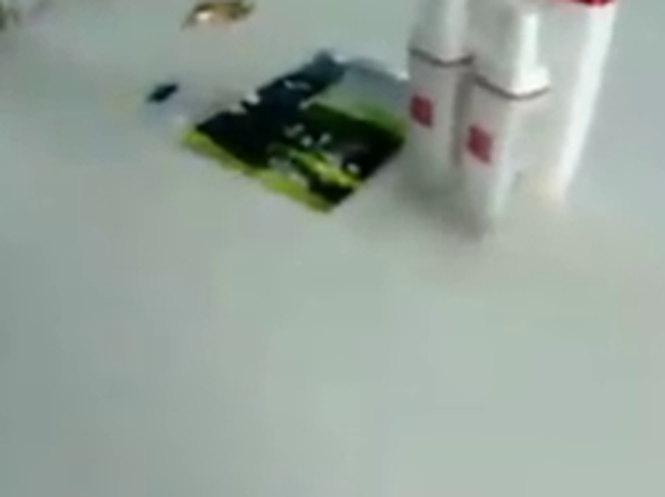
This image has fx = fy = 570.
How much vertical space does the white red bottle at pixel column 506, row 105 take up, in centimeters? 10.7
